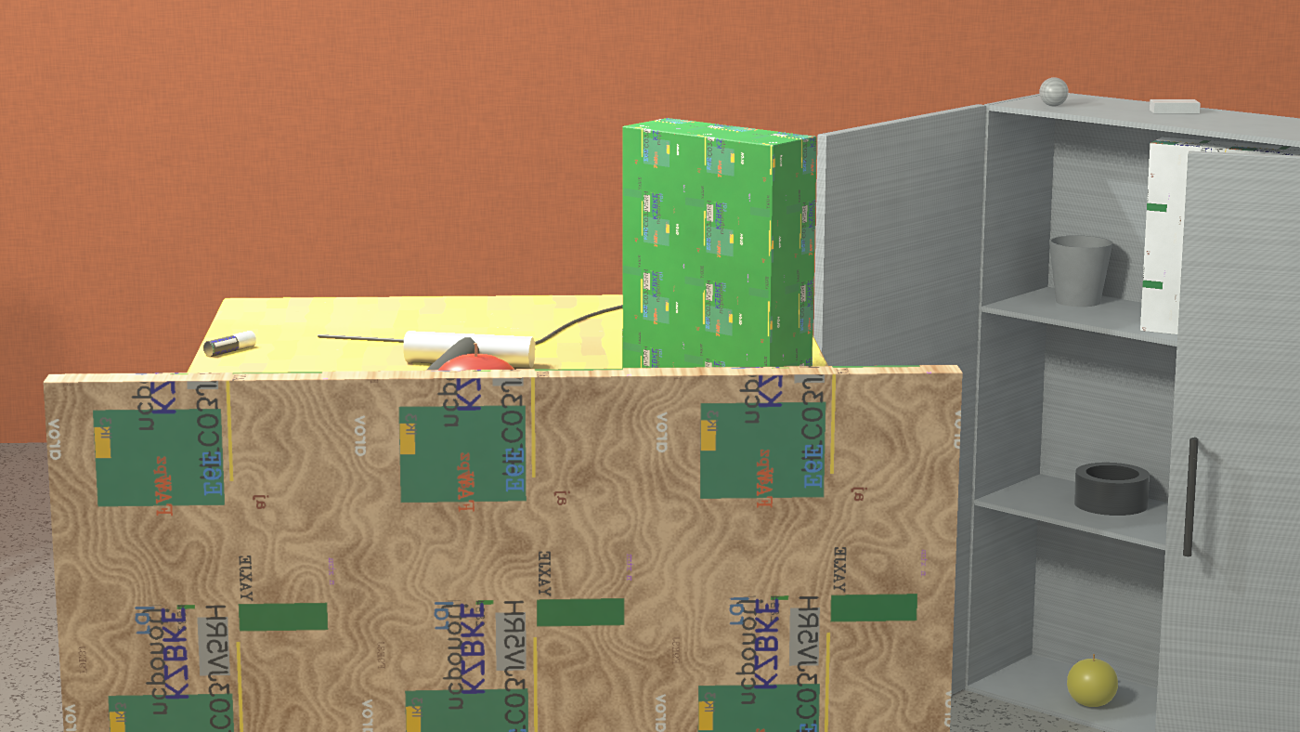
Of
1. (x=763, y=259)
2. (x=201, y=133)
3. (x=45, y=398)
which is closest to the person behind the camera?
(x=45, y=398)

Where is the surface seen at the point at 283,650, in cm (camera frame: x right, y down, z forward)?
(-23.2, 18.1, 158.4)

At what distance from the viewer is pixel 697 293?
6.763 feet

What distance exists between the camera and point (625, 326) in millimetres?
2119

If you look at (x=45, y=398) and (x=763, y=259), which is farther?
(x=763, y=259)

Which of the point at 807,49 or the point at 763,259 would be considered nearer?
the point at 763,259

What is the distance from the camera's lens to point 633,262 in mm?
2099

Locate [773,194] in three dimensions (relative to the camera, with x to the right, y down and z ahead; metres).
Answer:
(0.098, -0.137, 1.995)

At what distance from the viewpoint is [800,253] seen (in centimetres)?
203.8

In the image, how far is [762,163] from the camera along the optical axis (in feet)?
6.541

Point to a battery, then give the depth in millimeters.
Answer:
(229,344), 2178 millimeters

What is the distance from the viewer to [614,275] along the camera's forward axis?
4967 millimetres

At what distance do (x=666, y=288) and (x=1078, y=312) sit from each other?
155.4 centimetres

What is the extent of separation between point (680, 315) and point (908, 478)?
0.531m

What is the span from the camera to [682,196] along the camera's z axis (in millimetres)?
2053

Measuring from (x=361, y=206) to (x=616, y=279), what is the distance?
522 mm

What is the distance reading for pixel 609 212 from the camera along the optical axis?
4.935m

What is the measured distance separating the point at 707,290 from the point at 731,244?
0.157 ft
